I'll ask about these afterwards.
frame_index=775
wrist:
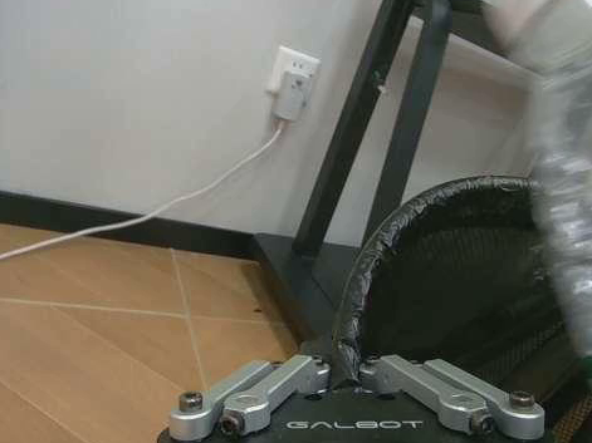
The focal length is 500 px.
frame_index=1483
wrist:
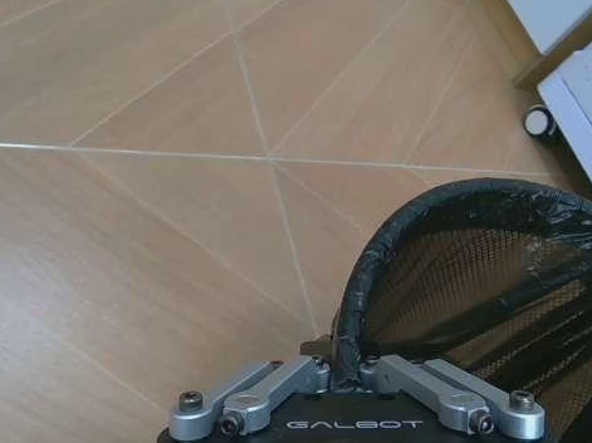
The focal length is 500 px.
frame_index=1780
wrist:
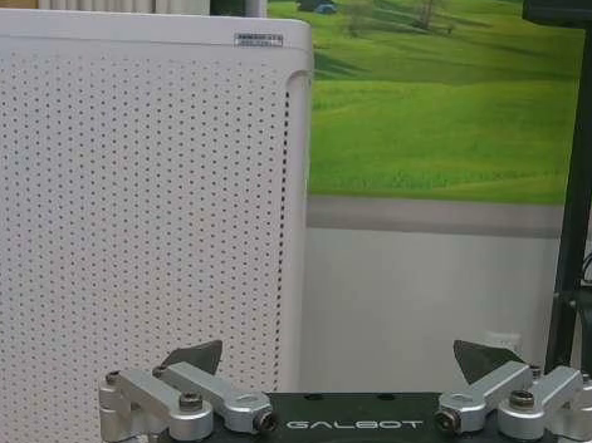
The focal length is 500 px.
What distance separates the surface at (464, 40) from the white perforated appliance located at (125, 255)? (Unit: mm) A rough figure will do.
Just about 936 mm.
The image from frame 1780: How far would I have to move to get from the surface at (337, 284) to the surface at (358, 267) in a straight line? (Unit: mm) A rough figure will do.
They're about 71 mm apart.
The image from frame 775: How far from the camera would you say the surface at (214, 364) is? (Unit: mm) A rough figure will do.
721 mm from the camera.
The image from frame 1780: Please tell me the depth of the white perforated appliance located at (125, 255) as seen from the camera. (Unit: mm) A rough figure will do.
779 mm or so.
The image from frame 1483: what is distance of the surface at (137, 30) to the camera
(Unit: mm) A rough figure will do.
581 mm, roughly.
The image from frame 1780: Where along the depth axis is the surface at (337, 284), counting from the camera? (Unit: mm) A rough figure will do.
About 1297 mm from the camera.
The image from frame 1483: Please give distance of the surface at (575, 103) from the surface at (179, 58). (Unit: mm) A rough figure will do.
They're about 599 mm apart.
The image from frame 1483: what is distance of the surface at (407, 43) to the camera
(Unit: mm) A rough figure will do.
Close to 829 mm.
